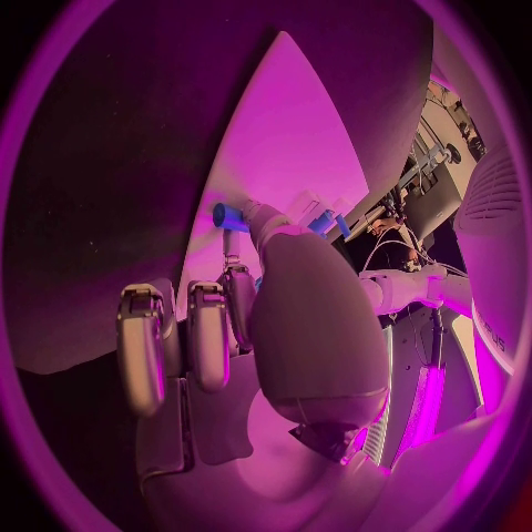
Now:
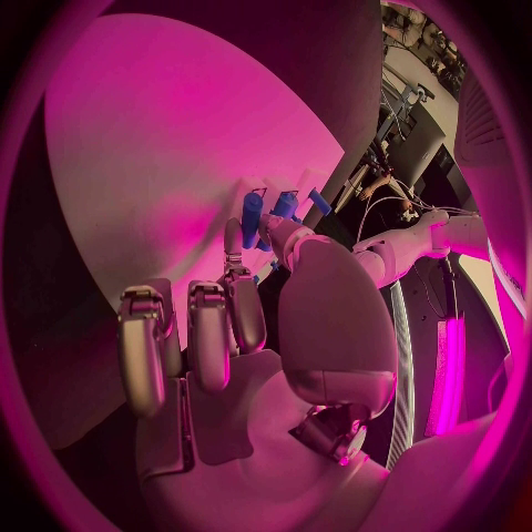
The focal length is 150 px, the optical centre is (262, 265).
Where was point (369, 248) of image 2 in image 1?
[372, 278]
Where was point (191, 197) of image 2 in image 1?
[279, 190]
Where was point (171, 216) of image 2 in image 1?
[265, 197]
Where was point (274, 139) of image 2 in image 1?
[331, 172]
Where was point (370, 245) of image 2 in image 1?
[374, 276]
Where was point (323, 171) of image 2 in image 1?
[349, 202]
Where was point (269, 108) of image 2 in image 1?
[337, 154]
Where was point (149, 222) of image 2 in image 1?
[254, 193]
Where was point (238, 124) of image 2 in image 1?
[320, 158]
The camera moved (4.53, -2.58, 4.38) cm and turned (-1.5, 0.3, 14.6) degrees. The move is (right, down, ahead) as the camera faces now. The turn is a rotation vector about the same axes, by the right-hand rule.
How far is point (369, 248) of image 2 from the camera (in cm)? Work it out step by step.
Same point in image 1: (372, 278)
Lens distortion: too large to triangulate
Estimated depth ≈ 33.3 cm
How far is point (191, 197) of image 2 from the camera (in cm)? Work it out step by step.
Same point in image 1: (279, 190)
Lens distortion: too large to triangulate
Estimated depth ≈ 8.4 cm
